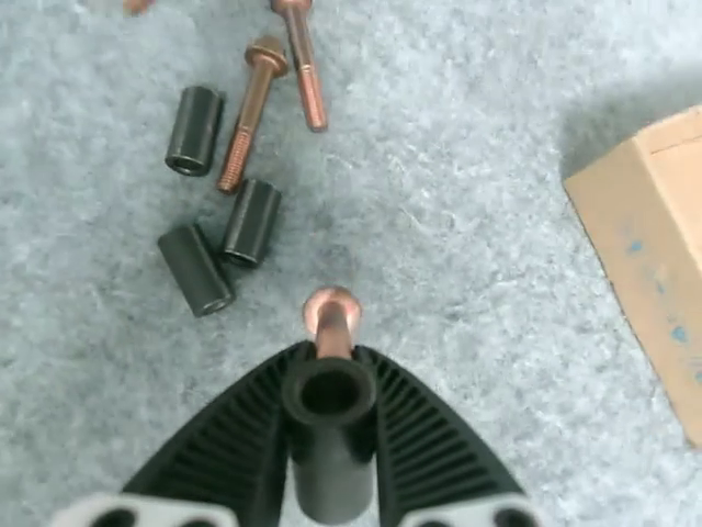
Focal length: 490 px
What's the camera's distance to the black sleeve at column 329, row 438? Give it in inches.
3.7 in

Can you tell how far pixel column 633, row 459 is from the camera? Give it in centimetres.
23.2 cm

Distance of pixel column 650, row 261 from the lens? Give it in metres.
0.229 m

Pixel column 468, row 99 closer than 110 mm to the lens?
No

